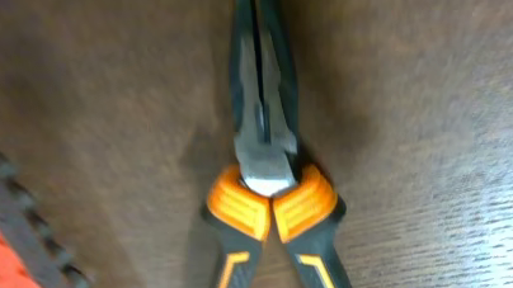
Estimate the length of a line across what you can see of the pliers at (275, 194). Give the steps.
Actual size ≈ 3.7 cm
Endpoints: (208, 195), (336, 194)
Apparent size = √((336 - 208)² + (195 - 194)²) = 128 px
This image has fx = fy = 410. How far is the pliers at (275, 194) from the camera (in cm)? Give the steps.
Depth = focal length × actual size / apparent size = 410 × 3.7 / 128 = 11.9 cm
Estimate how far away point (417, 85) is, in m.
0.118
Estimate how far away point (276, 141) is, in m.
0.112
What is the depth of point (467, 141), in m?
0.124
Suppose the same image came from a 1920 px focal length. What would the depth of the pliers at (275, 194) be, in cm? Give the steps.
Depth = focal length × actual size / apparent size = 1920 × 3.7 / 128 = 55.5 cm
